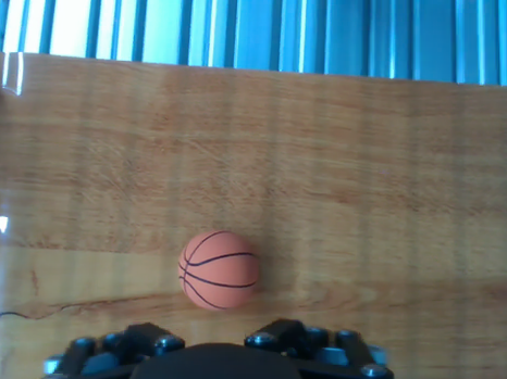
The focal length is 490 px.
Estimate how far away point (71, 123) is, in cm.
41.6
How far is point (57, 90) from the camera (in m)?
0.419
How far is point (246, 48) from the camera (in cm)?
43.3
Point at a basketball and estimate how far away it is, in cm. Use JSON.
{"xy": [218, 261], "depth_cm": 34.6}
